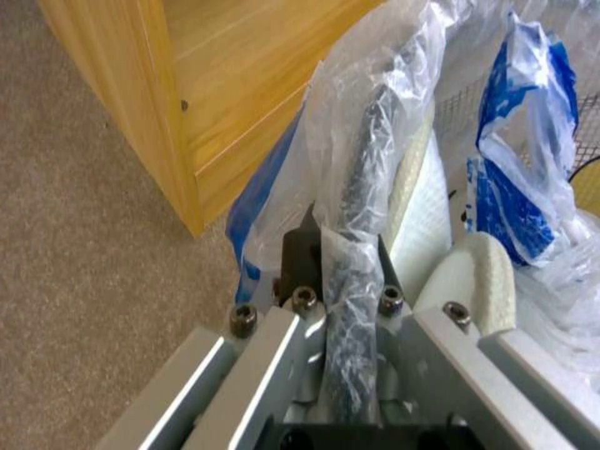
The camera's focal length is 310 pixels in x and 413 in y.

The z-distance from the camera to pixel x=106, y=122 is 448 mm.
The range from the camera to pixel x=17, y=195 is 387 mm.
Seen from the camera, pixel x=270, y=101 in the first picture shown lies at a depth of 378 mm.
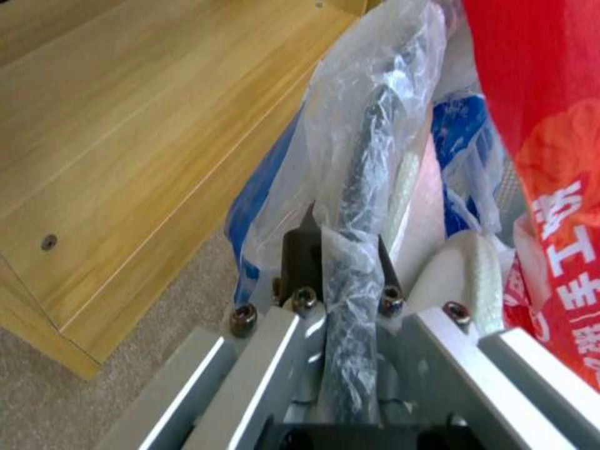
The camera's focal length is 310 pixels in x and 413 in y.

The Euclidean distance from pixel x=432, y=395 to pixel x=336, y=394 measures 28 mm.
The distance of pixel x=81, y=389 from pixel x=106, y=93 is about 271 mm.
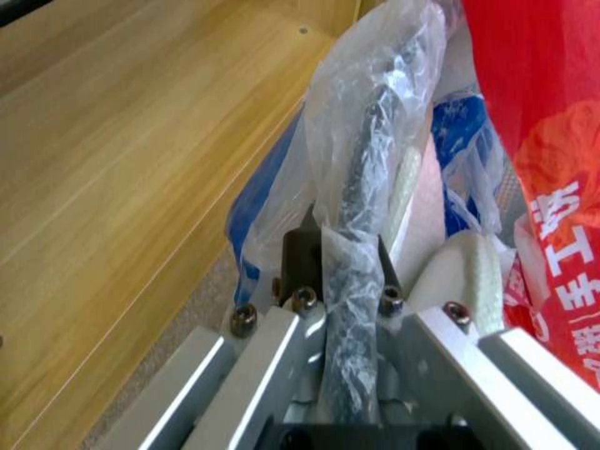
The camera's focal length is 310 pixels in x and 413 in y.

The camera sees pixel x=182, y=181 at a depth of 353 mm.
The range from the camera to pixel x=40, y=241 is 305 mm.
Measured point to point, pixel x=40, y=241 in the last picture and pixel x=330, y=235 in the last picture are 333 mm apart.
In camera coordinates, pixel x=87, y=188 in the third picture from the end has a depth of 406 mm.
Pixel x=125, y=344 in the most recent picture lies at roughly 313 mm from the camera.
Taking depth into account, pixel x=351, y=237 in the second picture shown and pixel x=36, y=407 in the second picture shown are 394 mm apart.
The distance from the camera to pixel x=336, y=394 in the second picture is 96 mm.
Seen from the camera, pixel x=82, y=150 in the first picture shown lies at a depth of 426 mm.
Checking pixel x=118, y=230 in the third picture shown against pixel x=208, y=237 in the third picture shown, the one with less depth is pixel x=118, y=230 in the third picture shown.
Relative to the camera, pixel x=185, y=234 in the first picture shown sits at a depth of 399 mm.
